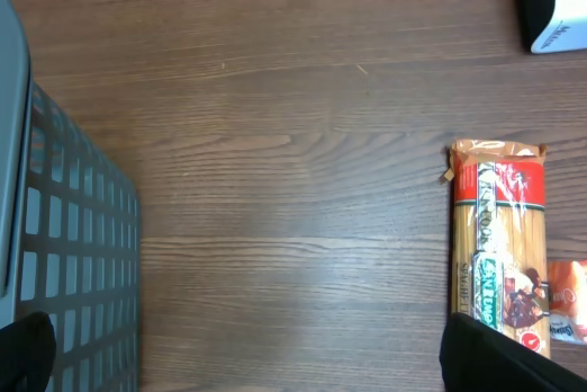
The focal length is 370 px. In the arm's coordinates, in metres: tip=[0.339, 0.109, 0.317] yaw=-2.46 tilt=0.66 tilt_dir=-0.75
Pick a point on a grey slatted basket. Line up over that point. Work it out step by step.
Grey slatted basket: pixel (11, 215)
Going straight down, the gripper lands at: (272, 292)
Offset right in the image ≈ -0.107 m
Offset up in the image ≈ 0.040 m
Image right, in the arm's axes = (cos(yaw), sin(yaw)) = (cos(-2.46), sin(-2.46)) = (-0.777, -0.630)
Image up, in the arm's axes = (-sin(yaw), cos(yaw)) = (0.630, -0.777)
Move = offset right × image right + offset up × image up = -0.107 × (-0.777, -0.630) + 0.040 × (0.630, -0.777) = (0.108, 0.036) m
New position = tip + move = (0.339, 0.109) + (0.108, 0.036) = (0.447, 0.145) m
Distance to move = √(0.108² + 0.036²) = 0.114 m
Lined up to begin with (within 0.02 m)? 0.114 ≥ 0.02, so no
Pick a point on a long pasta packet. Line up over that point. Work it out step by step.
Long pasta packet: pixel (499, 274)
Going straight down, the gripper lands at: (272, 292)
Offset right in the image ≈ 0.226 m
Offset up in the image ≈ 0.020 m
Image right, in the arm's axes = (cos(yaw), sin(yaw)) = (cos(-2.46), sin(-2.46)) = (-0.777, -0.630)
Image up, in the arm's axes = (-sin(yaw), cos(yaw)) = (0.630, -0.777)
Move = offset right × image right + offset up × image up = 0.226 × (-0.777, -0.630) + 0.020 × (0.630, -0.777) = (-0.163, -0.158) m
New position = tip + move = (0.339, 0.109) + (-0.163, -0.158) = (0.176, -0.049) m
Distance to move = √((-0.163)² + (-0.158)²) = 0.227 m
Lined up to begin with (within 0.02 m)? 0.227 ≥ 0.02, so no
